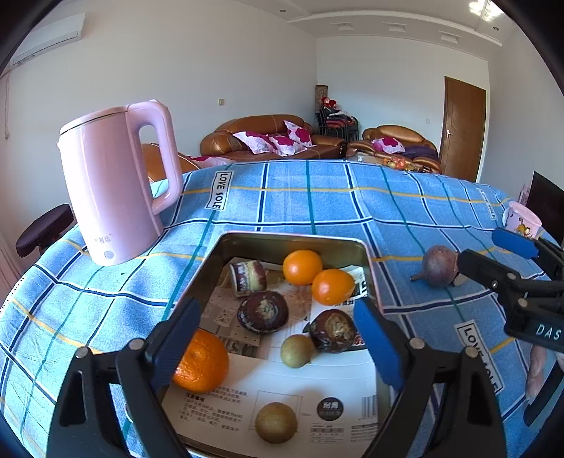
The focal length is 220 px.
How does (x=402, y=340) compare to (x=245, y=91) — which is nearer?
(x=402, y=340)

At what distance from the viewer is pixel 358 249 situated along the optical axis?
8.02 inches

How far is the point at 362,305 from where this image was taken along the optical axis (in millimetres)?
101

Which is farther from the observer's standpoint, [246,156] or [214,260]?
[246,156]

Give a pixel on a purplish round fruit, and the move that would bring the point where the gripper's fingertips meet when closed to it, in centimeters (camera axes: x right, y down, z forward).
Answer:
[439,266], offset (17.4, -0.8, 4.9)

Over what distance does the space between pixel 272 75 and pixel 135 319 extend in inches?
143.16

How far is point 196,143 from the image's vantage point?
2.198 meters

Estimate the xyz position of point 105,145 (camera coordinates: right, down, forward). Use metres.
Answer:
(-0.214, -0.120, 0.189)

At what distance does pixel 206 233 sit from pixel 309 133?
10.578ft

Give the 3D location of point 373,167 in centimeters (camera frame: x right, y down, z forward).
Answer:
(19.8, -14.9, 38.6)

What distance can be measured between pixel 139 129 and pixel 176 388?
0.307 meters

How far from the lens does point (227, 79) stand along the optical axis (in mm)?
2132

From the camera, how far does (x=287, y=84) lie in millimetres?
2955

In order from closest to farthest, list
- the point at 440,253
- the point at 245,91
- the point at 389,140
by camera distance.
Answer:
the point at 440,253
the point at 245,91
the point at 389,140

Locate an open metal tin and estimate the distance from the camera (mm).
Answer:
(363, 254), 197 mm

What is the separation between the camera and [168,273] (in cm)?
23.1

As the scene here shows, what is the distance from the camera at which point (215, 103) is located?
7.116 feet

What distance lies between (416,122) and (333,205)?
4103mm

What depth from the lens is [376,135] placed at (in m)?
3.106

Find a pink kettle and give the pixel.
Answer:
[113, 183]

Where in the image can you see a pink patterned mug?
[522,220]
